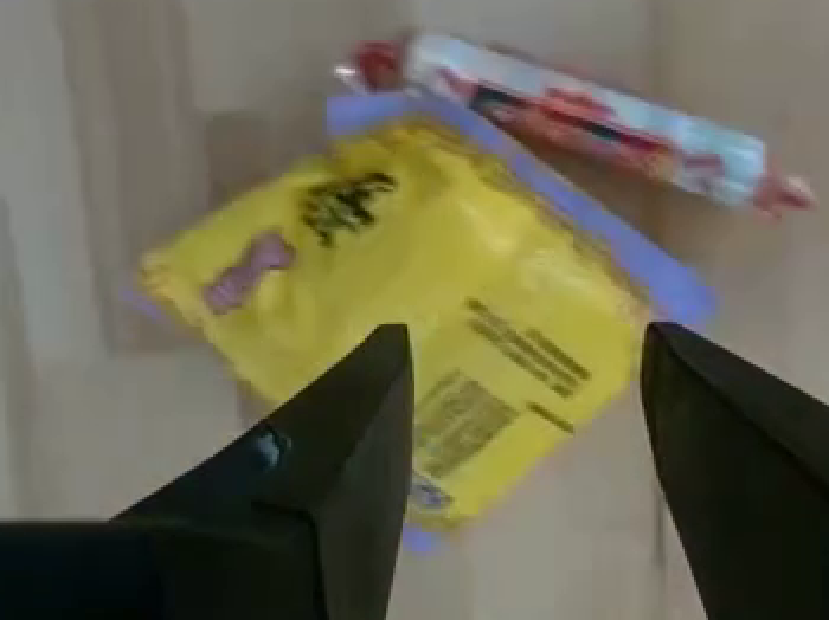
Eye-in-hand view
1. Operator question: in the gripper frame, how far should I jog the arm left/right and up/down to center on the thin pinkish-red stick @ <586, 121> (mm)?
Right 8 millimeters, then up 29 millimeters
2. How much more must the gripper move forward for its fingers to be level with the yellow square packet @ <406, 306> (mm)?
21 millimeters
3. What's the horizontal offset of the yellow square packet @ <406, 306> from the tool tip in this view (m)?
Left 0.022 meters
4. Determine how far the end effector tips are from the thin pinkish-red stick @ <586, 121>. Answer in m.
0.042 meters
